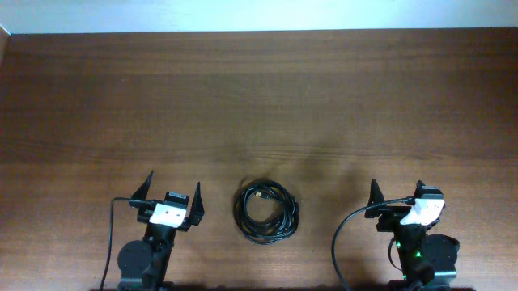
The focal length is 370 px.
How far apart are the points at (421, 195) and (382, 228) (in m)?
0.119
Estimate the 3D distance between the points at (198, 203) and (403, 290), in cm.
40.4
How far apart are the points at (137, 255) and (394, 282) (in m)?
0.478
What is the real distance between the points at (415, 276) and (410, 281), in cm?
2.5
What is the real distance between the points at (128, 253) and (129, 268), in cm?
2.4
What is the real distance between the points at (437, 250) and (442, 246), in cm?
1.2
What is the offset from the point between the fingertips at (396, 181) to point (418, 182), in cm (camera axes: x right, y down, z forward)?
4.7, 0.2, 0.0
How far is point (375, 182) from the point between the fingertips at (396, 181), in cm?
5.2
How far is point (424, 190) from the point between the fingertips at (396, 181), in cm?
5.6
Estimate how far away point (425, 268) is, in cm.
59.9
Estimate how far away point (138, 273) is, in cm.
58.6
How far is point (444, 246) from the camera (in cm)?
58.9
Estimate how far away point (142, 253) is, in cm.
60.0
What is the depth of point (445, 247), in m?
0.589
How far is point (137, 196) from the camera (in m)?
0.693
